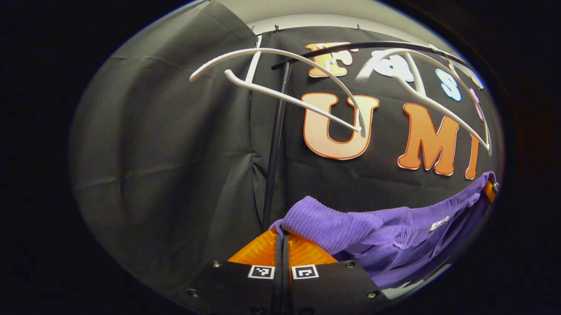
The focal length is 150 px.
Question: In terms of distance from the camera, does the spot at pixel 392,115 exceed the spot at pixel 262,90?
Answer: yep

Question: What is the direct line distance between the spot at pixel 182,98 and the spot at pixel 392,115? Reply in plain English.
Answer: Measured point to point, the spot at pixel 182,98 and the spot at pixel 392,115 are 29.0 in apart.

Question: What's the straight distance from the spot at pixel 262,90 over to the spot at pixel 358,159? Reply in plain English.
Answer: Between the spot at pixel 262,90 and the spot at pixel 358,159, the distance is 19.9 in.

